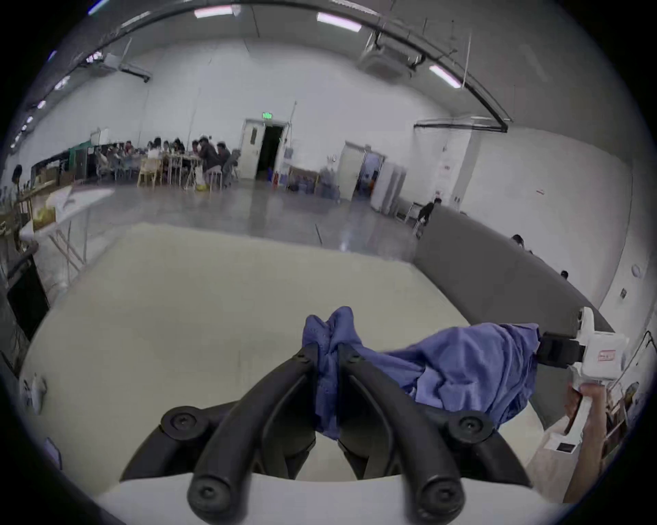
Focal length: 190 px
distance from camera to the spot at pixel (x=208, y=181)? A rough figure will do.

376 centimeters

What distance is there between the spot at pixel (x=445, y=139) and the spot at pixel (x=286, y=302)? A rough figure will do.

984 centimeters

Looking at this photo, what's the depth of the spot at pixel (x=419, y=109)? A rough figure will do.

574 centimeters

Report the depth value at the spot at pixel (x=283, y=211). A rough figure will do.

382 centimeters

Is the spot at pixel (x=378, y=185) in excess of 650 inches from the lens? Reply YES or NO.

NO

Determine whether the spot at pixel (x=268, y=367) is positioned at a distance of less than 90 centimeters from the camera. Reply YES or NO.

YES

